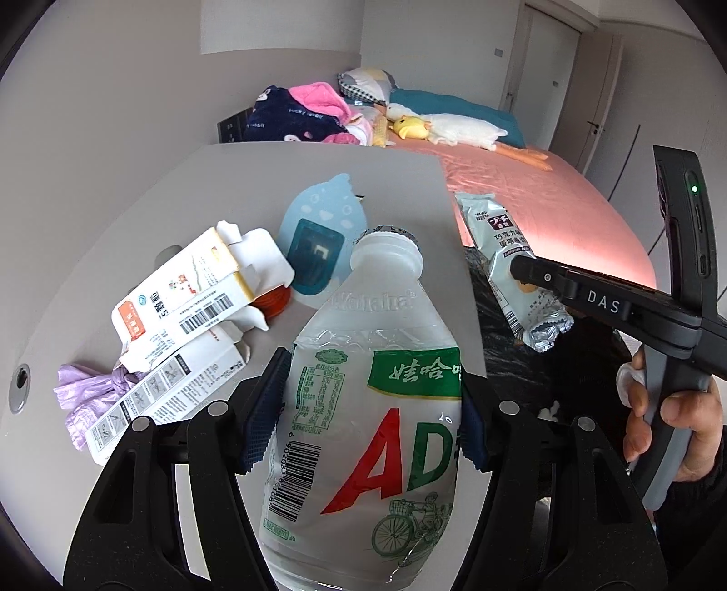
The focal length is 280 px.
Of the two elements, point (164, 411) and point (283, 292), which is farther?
point (283, 292)

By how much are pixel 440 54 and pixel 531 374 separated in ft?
9.903

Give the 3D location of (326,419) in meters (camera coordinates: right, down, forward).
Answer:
(-0.012, 0.042, 0.083)

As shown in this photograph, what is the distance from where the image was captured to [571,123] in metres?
2.045

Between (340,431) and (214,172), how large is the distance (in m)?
0.463

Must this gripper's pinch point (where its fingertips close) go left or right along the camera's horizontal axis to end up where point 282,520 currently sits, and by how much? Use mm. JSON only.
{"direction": "left", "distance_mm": 25}

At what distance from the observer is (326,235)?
0.213m

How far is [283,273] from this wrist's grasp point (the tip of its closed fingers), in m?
0.088

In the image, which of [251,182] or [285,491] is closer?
[285,491]

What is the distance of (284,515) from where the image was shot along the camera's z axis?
63 millimetres

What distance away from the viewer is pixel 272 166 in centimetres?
40.6

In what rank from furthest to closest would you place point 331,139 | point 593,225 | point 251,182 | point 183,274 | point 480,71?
point 480,71 > point 593,225 > point 331,139 > point 251,182 > point 183,274

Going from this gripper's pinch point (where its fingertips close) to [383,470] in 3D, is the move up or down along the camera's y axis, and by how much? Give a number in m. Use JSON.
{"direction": "down", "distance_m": 0.019}

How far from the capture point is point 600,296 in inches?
3.93

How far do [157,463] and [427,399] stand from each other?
84mm

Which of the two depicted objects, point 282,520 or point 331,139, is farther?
point 331,139

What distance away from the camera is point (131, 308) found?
0.160 metres

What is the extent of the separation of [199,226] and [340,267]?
0.672 feet

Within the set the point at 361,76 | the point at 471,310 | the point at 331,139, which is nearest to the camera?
the point at 471,310

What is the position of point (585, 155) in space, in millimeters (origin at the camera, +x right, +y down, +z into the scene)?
(2174, -1325, 1880)

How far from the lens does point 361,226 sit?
8.08 inches

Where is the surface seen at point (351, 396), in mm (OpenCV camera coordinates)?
(-4, 35, 87)

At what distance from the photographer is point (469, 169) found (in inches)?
47.17

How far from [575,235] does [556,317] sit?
111.3 centimetres

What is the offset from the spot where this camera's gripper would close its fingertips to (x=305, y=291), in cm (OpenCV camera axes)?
(-4.8, -3.4, 9.5)

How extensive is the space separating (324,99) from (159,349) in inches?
26.55

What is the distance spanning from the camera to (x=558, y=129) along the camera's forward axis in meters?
2.328
